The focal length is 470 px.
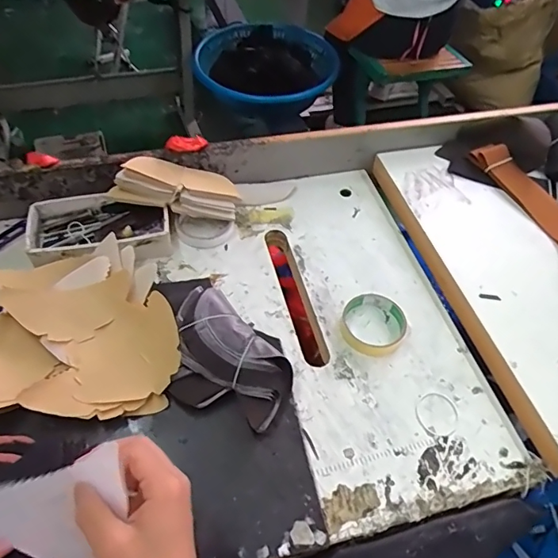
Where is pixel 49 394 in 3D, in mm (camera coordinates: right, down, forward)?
(-244, 122, 504)

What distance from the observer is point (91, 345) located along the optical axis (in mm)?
554

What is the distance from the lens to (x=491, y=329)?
60.8 centimetres

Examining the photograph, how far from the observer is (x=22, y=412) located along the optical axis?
498mm

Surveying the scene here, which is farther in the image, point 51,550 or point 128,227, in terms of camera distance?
point 128,227

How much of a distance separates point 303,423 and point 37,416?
0.287m

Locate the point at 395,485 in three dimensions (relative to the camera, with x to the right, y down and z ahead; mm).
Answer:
(125, 221, 509)

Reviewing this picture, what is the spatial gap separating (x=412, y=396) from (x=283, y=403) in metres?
0.162

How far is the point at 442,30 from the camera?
1.500 meters

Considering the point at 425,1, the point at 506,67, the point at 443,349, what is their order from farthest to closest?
the point at 506,67, the point at 425,1, the point at 443,349

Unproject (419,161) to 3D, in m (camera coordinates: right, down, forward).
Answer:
(0.238, -0.199, 0.804)

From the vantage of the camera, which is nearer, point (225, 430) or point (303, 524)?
point (303, 524)

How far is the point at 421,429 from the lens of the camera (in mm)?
549

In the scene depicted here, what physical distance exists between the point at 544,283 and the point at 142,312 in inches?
21.27

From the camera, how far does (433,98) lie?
2.207 metres

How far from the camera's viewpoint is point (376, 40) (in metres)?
1.535

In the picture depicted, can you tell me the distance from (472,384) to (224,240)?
1.279ft

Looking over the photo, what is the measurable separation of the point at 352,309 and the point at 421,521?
10.36 inches

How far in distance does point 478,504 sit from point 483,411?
10.6 centimetres

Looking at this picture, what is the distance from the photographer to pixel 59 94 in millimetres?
1769

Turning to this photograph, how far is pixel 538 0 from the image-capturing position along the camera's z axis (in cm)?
187.3

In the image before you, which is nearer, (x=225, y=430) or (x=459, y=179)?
(x=225, y=430)

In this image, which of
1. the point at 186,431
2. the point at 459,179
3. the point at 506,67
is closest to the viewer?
the point at 186,431
